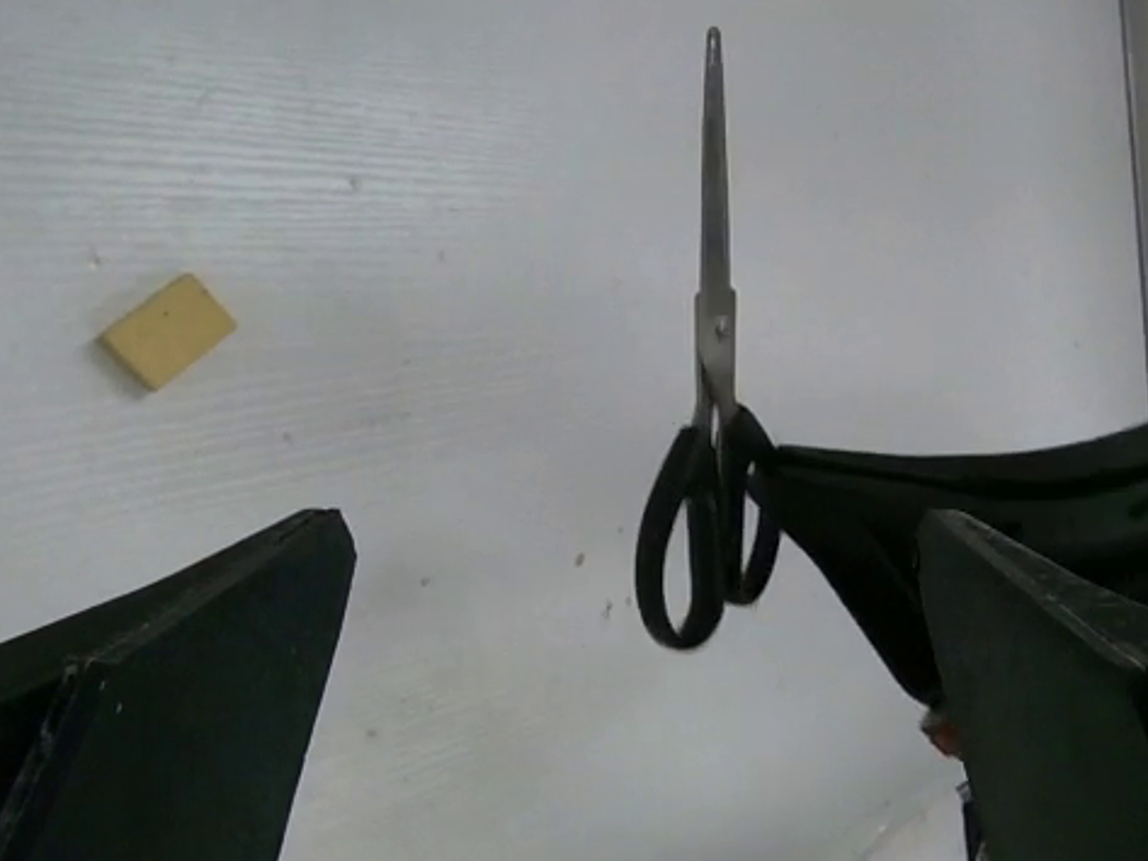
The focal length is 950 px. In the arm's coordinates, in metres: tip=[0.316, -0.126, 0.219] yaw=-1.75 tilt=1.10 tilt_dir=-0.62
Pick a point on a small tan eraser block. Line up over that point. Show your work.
Small tan eraser block: at (173, 328)
Where the gripper would land: (240, 500)
Error right in the image ≈ -0.024 m
Error up in the image ≈ 0.054 m
Image right, in the arm's axes = (cos(yaw), sin(yaw)) = (cos(-1.75), sin(-1.75)) = (-0.178, -0.984)
Image up, in the arm's axes = (-sin(yaw), cos(yaw)) = (0.984, -0.178)
Move = error right · image right + error up · image up = -0.024 · (-0.178, -0.984) + 0.054 · (0.984, -0.178) = (0.057, 0.014) m
Target = tip + move = (0.316, -0.126) + (0.057, 0.014) = (0.373, -0.112) m
Length of the move = √(0.057² + 0.014²) = 0.059 m
Already lined up (within 0.02 m)? 0.059 ≥ 0.02, so no
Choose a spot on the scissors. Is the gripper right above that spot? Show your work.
Scissors: at (702, 479)
Where the gripper would land: (240, 500)
Error right in the image ≈ 0.073 m
Error up in the image ≈ 0.006 m
Image right, in the arm's axes = (cos(yaw), sin(yaw)) = (cos(-1.75), sin(-1.75)) = (-0.178, -0.984)
Image up, in the arm's axes = (-sin(yaw), cos(yaw)) = (0.984, -0.178)
Move = error right · image right + error up · image up = 0.073 · (-0.178, -0.984) + 0.006 · (0.984, -0.178) = (-0.007, -0.073) m
Target = tip + move = (0.316, -0.126) + (-0.007, -0.073) = (0.309, -0.199) m
Length of the move = √((-0.007)² + (-0.073)²) = 0.073 m
Lined up (within 0.02 m)? 0.073 ≥ 0.02, so no
